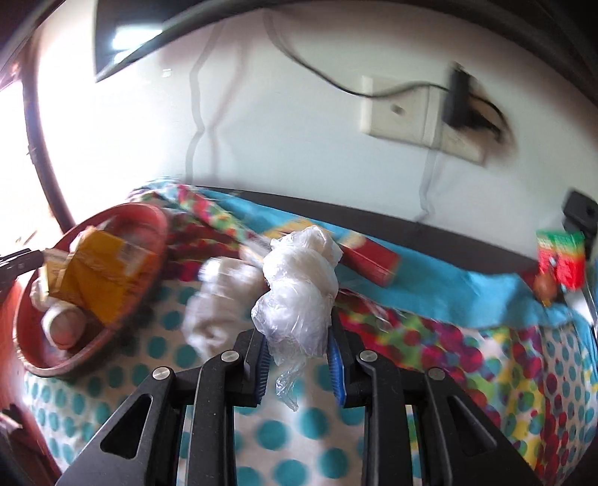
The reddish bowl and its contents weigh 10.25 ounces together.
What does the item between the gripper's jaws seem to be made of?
It seems to be made of thin, crinkled, translucent plastic.
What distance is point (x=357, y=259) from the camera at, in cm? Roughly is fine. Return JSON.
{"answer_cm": 23}
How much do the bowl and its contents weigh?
10.25 ounces
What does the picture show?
A two-jawed gripper holds a crumpled whitish plastic bundle over a surface covered with colourful dotted cloth, with a reddish bowl of items on the left and a wall socket behind.
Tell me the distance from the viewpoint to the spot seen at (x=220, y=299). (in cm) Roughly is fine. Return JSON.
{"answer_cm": 17}
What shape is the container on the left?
Round, like a shallow bowl
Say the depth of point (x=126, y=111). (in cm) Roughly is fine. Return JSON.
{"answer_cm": 37}
